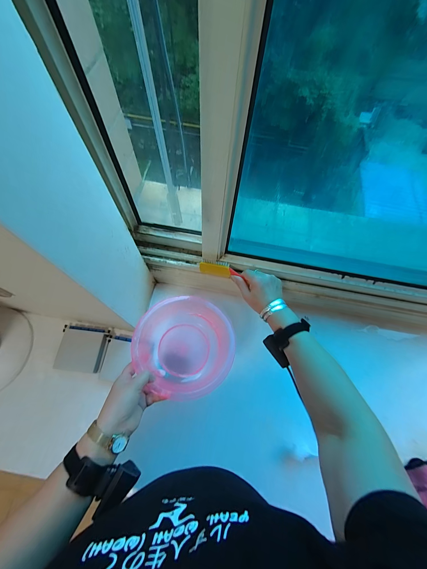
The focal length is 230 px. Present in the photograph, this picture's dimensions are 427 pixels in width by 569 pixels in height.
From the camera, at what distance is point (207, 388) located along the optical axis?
42.7 cm

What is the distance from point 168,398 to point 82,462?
145 mm

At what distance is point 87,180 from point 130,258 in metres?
0.198

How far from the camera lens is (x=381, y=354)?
69.3cm

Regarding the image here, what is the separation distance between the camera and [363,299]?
614 mm

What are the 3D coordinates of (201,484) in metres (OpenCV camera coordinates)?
(-0.019, 0.319, 0.373)

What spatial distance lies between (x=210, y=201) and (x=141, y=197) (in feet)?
1.288

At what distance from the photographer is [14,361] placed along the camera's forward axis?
0.588 metres

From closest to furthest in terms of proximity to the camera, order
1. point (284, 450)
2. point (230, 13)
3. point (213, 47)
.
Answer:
point (230, 13) → point (213, 47) → point (284, 450)

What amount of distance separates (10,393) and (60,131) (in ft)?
2.078

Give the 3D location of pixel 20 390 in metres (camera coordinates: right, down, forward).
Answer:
(-0.476, 0.262, 0.577)

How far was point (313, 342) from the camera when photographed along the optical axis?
0.405 meters

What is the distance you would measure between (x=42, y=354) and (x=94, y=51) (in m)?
0.667

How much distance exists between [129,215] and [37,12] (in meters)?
0.325

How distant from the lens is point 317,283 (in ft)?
1.901

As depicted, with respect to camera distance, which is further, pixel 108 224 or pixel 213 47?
pixel 108 224

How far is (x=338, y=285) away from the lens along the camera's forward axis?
1.873ft

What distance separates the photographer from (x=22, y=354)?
1.956ft

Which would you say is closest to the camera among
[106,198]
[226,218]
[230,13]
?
[230,13]

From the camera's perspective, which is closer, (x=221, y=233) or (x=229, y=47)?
(x=229, y=47)

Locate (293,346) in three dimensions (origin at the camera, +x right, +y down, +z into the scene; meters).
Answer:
(0.145, 0.112, 0.421)

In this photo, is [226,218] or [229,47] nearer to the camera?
[229,47]

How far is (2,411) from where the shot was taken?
55.8cm
